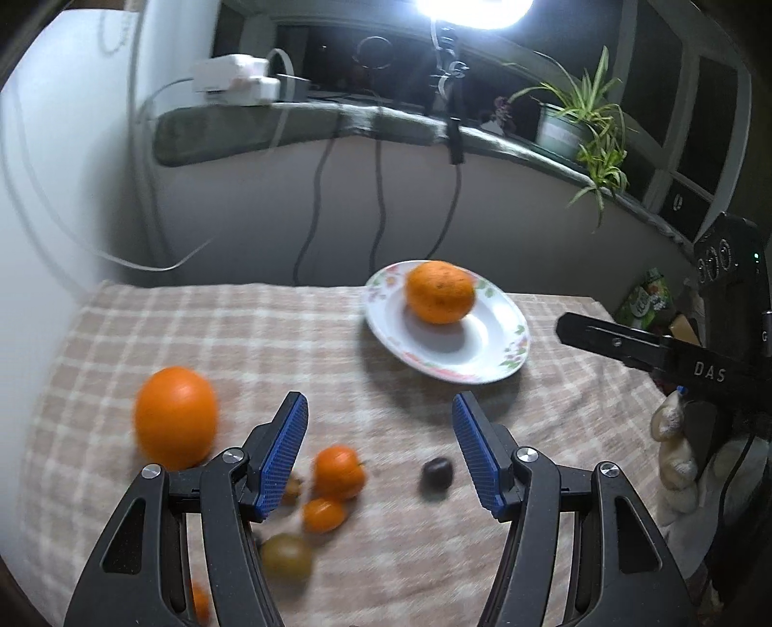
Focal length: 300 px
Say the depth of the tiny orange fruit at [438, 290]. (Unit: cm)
27.5
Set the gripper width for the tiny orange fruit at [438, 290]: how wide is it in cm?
7.0
